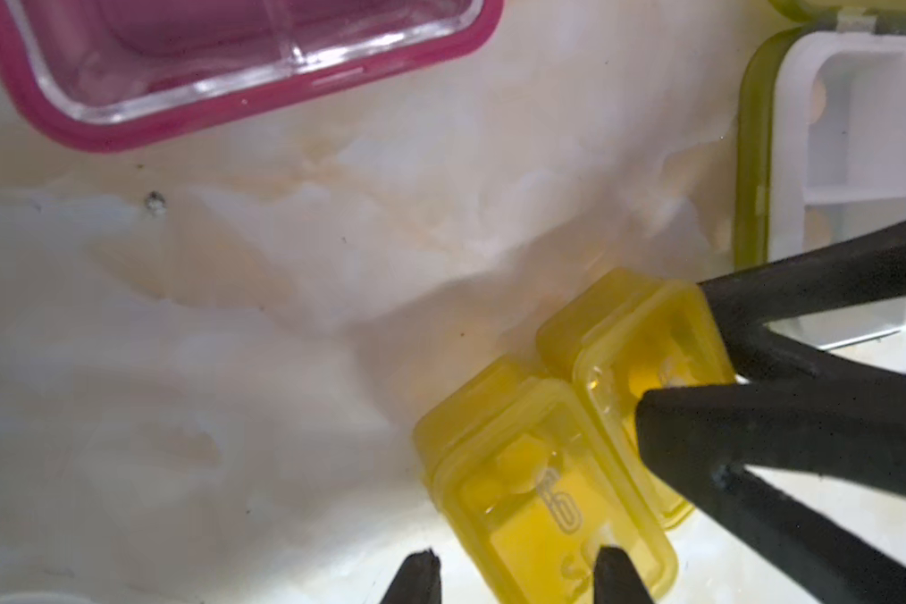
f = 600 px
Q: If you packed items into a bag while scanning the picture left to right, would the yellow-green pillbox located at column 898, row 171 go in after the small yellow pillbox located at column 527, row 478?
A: yes
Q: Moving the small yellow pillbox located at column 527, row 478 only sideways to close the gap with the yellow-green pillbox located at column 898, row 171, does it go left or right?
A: right
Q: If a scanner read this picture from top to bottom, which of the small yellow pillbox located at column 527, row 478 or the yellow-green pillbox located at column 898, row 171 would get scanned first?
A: the yellow-green pillbox
